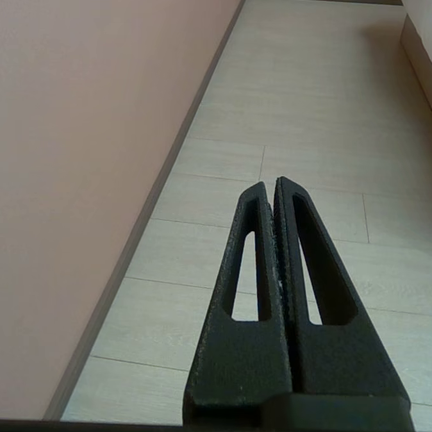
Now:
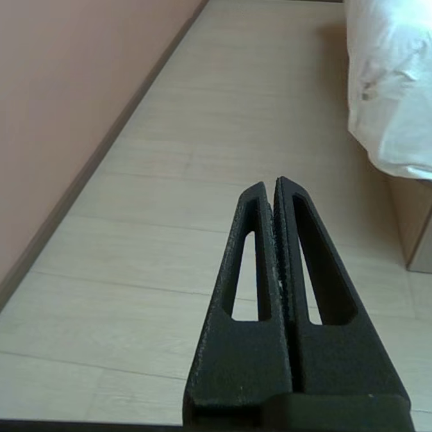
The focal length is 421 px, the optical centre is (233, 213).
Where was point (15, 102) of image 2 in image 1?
[122, 104]
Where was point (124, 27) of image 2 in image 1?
[193, 27]
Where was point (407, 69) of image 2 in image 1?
out of view
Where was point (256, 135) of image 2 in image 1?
[323, 138]
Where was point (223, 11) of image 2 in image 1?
[262, 12]
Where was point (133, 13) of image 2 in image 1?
[199, 13]
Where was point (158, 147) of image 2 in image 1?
[228, 149]
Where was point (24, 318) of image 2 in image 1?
[130, 325]
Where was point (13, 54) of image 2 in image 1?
[123, 55]
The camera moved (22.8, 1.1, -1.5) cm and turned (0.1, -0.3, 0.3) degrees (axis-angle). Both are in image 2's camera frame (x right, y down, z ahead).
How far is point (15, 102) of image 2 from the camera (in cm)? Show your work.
Same point in image 1: (122, 104)
Lens distortion: small
With the camera's turn undone = (122, 104) rotated by (-0.1, 0.3, -0.3) degrees = (124, 106)
Parallax in x = 124 - 15 = 109 px
Pixels from centre = 124 - 233 = -109 px
Depth = (focal length * move right - pixels from centre * move ahead) / parallax = (421 * 22.8 - (-109) * (-1.5)) / 109 = (9598.8 - 163.5) / 109 = 9435.3 / 109 = 86.6 cm
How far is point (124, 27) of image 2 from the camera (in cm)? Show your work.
Same point in image 1: (193, 27)
Lens distortion: small
With the camera's turn undone = (193, 27) rotated by (-0.1, 0.3, -0.3) degrees = (194, 28)
Parallax in x = 194 - 124 = 70 px
Pixels from centre = 194 - 233 = -39 px
Depth = (focal length * move right - pixels from centre * move ahead) / parallax = (421 * 22.8 - (-39) * (-1.5)) / 70 = (9598.8 - 58.5) / 70 = 9540.3 / 70 = 136.3 cm
